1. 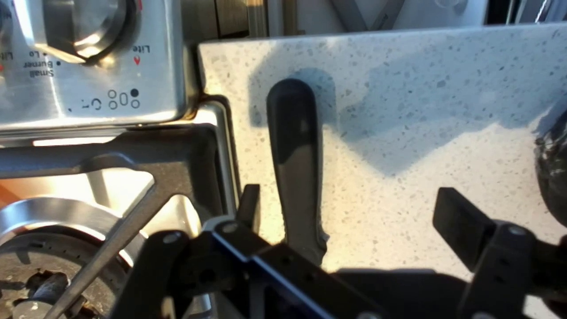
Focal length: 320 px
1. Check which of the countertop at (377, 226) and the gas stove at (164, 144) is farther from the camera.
The countertop
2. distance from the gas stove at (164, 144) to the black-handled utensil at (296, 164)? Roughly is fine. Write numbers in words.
Eight centimetres
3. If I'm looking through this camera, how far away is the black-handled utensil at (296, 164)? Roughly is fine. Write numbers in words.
Twenty centimetres
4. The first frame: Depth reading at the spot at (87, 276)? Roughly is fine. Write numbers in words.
Twenty centimetres
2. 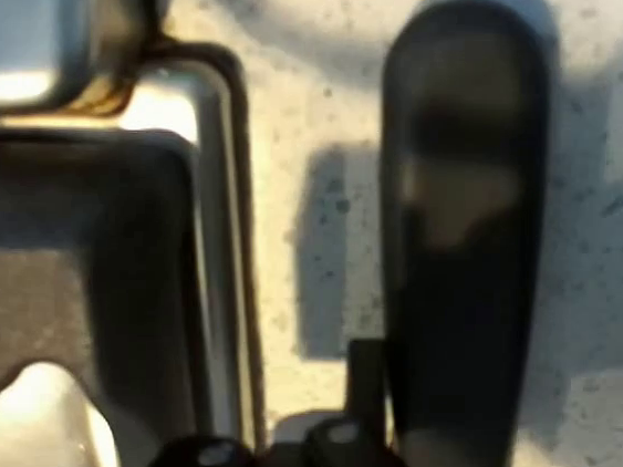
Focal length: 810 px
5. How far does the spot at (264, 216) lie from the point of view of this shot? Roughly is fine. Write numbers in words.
Seventeen centimetres
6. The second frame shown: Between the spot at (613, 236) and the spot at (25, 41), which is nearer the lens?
The spot at (25, 41)
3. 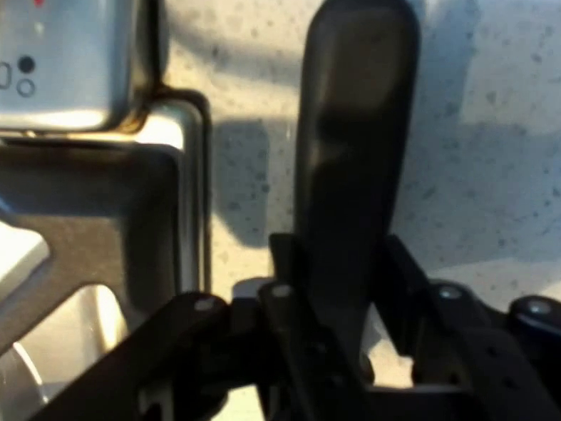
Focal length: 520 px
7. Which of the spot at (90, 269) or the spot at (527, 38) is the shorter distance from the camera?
The spot at (90, 269)
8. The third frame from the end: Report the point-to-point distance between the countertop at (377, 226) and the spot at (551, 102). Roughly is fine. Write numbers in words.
Fourteen centimetres
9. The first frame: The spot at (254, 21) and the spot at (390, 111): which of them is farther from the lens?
The spot at (254, 21)
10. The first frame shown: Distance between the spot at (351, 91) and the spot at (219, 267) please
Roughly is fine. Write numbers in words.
Fourteen centimetres
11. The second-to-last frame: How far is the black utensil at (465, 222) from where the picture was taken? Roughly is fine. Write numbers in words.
Fifteen centimetres
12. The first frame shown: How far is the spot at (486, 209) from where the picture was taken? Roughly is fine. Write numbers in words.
Twenty-four centimetres
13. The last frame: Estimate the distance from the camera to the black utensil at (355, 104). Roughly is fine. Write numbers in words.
Thirteen centimetres
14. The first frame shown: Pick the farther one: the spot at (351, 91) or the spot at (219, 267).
The spot at (351, 91)
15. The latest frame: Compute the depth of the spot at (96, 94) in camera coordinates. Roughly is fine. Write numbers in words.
Thirteen centimetres
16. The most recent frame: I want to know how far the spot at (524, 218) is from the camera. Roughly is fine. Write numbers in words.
Eighteen centimetres
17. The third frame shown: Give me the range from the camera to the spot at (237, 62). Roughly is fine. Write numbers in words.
Sixteen centimetres
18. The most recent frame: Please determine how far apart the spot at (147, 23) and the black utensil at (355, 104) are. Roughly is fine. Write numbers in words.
Six centimetres
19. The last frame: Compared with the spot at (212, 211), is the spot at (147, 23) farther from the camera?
No
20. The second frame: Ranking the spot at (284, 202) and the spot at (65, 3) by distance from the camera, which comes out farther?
The spot at (284, 202)
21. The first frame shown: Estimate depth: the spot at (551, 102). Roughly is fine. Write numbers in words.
Twenty-one centimetres
